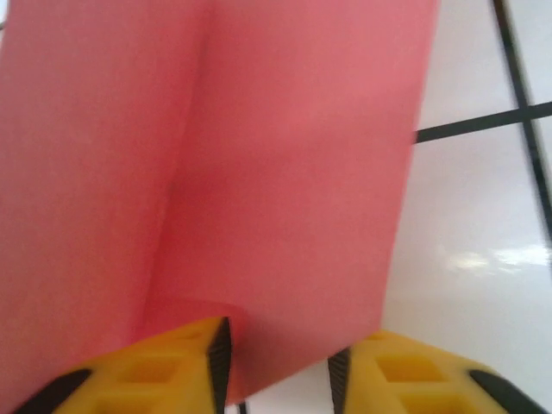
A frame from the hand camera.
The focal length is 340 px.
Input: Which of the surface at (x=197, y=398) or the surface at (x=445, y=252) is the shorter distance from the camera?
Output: The surface at (x=197, y=398).
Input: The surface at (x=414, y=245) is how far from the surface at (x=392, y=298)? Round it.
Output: 2 centimetres.
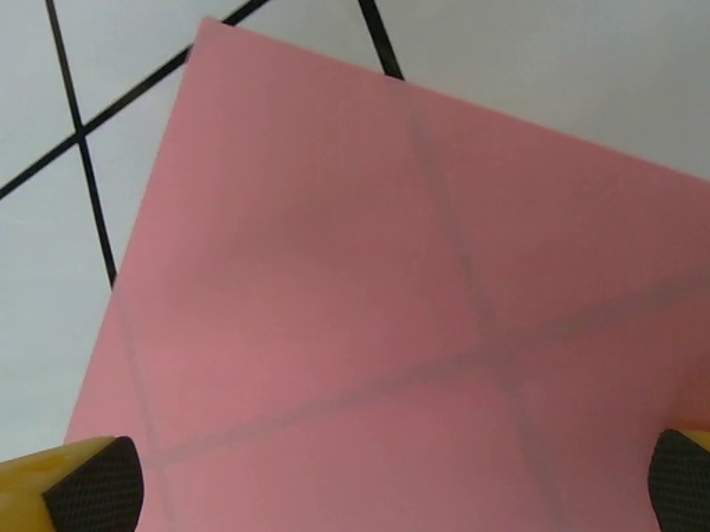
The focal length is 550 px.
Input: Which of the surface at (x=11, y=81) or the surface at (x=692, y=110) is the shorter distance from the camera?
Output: The surface at (x=692, y=110).
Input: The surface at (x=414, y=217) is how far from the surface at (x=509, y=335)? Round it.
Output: 3 centimetres.
